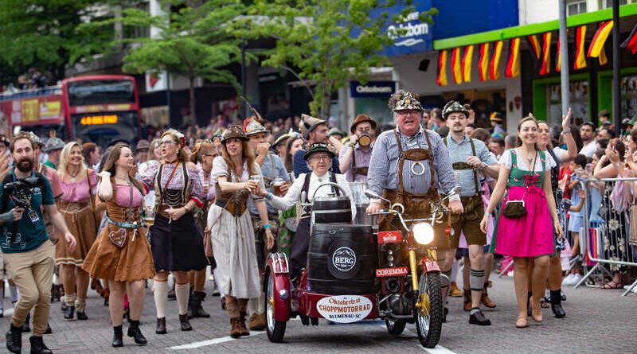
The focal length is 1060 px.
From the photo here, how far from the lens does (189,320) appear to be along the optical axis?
37.8 feet

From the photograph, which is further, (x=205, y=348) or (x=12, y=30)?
(x=12, y=30)

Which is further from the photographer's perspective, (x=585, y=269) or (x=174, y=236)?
(x=585, y=269)

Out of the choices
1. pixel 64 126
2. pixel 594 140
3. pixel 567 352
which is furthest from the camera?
pixel 64 126

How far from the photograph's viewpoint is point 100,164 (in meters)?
14.5

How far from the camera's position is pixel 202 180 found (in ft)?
37.9

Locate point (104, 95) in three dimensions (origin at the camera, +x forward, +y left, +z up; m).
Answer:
(37.22, 7.47, 2.87)

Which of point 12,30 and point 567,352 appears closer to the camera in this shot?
point 567,352

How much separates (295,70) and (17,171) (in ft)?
103

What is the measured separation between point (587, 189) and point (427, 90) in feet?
57.4

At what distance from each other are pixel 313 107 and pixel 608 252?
14.9 meters

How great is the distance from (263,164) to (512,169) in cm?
301

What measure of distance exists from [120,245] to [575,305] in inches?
193

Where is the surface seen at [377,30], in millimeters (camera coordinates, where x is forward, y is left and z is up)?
(26656, -1465, 3668)

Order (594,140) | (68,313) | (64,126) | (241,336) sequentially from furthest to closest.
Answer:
1. (64,126)
2. (594,140)
3. (68,313)
4. (241,336)

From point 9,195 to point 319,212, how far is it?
2791mm

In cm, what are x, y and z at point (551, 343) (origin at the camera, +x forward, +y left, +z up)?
(891, -195, -139)

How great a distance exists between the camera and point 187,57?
1534 inches

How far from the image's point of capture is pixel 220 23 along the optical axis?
131 ft

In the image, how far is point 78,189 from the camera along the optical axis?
12.7 metres

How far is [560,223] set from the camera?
10.9 meters

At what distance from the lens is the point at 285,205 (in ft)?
33.0

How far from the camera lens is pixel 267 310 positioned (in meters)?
9.91
